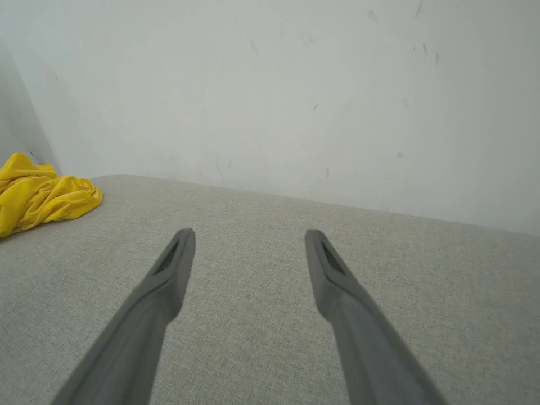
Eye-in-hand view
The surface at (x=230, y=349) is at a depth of 20.4 centimetres.
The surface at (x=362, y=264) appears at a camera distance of 28.6 centimetres.
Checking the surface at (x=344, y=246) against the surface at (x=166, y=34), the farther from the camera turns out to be the surface at (x=166, y=34).
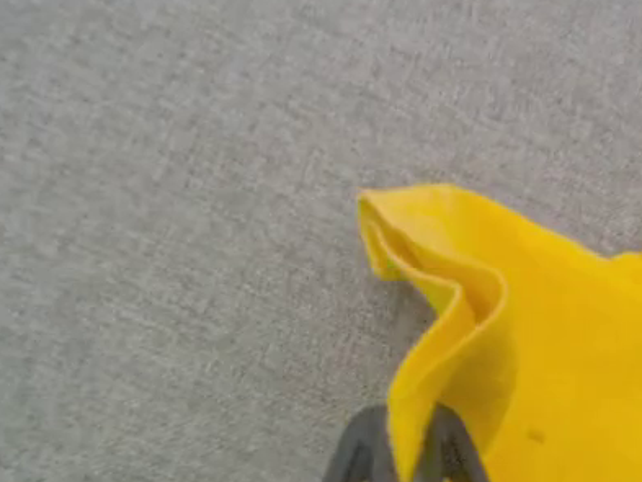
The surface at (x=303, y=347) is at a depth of 14.8 centimetres.
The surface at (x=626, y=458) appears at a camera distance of 13.2 centimetres.
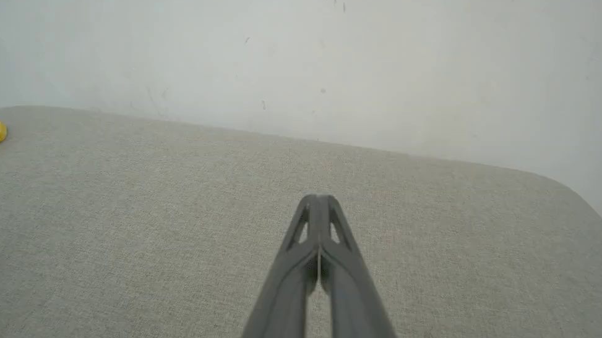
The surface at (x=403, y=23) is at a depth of 49.8 centimetres.
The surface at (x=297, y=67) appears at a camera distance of 58.2 centimetres.
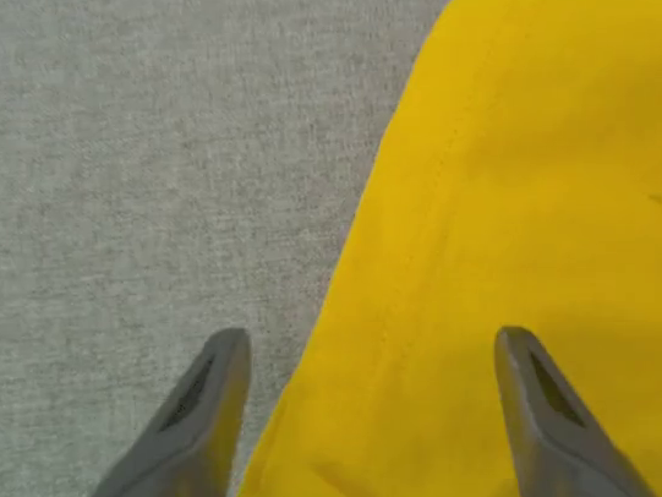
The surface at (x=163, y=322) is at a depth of 14.3 centimetres.
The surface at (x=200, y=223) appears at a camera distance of 15.2 centimetres.
